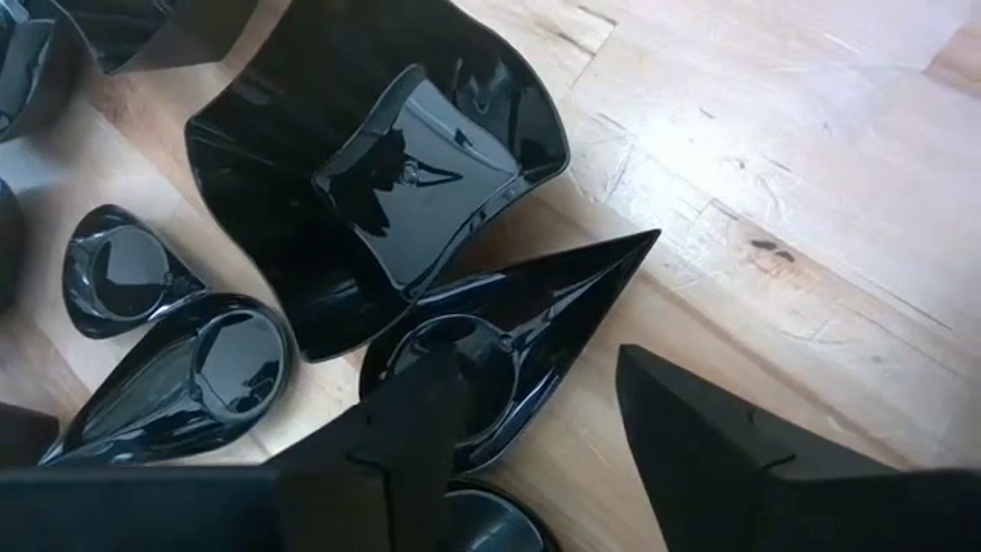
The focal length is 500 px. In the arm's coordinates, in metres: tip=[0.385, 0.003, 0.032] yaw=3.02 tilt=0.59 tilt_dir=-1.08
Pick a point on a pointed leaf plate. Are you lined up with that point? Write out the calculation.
Pointed leaf plate: at (506, 345)
Spot straight below the gripper: (563, 356)
Error right in the picture ≈ -0.015 m
Error up in the picture ≈ 0.003 m
Picture right, in the arm's axes = (cos(yaw), sin(yaw)) = (cos(3.02), sin(3.02)) = (-0.993, 0.121)
Picture up, in the arm's axes = (-sin(yaw), cos(yaw)) = (-0.121, -0.993)
Move = error right × picture right + error up × picture up = -0.015 × (-0.993, 0.121) + 0.003 × (-0.121, -0.993) = (0.015, -0.005) m
New position = tip + move = (0.385, 0.003) + (0.015, -0.005) = (0.400, -0.002) m
Length of the move = √(0.015² + (-0.005)²) = 0.016 m
Lined up (within 0.02 m)? 0.016 < 0.02, so yes
